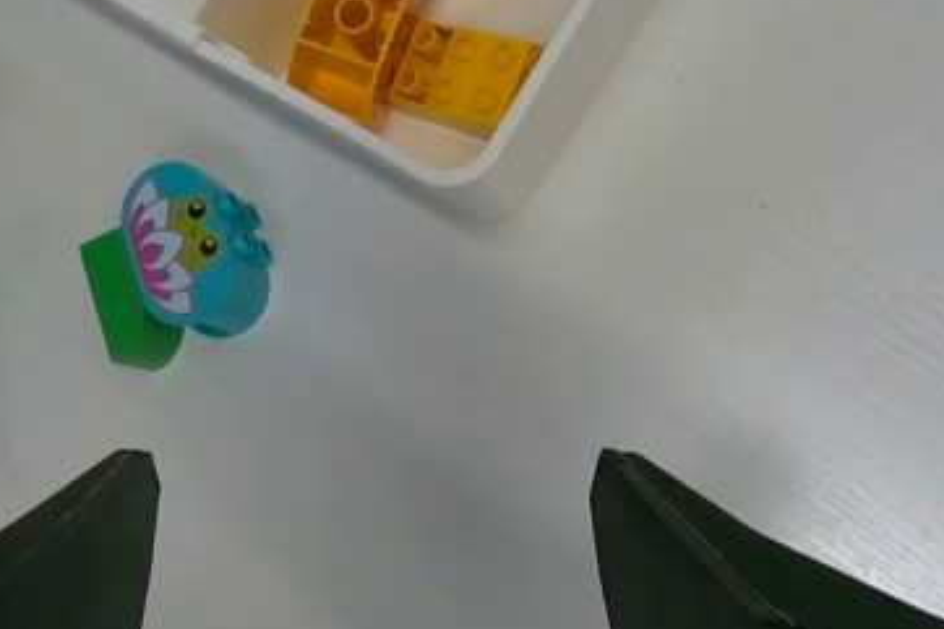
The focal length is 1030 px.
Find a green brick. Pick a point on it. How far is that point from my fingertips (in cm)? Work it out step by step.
Where the fingertips would meet: pixel (372, 475), depth ≈ 14.9 cm
Green brick: pixel (123, 322), depth ≈ 37.4 cm
Forward = object depth - fingertip depth = 37.4 - 14.9 = 22.5 cm
Right of the fingertips ≈ -9.5 cm
Down from the fingertips ≈ -2.3 cm
Distance = sqrt(forward^2 + right^2 + down^2) = sqrt(22.5^2 + (-9.5)^2 + (-2.3)^2) = 24.5 cm
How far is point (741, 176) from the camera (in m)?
0.347
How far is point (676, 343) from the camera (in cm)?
34.5
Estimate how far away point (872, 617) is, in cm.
8.5
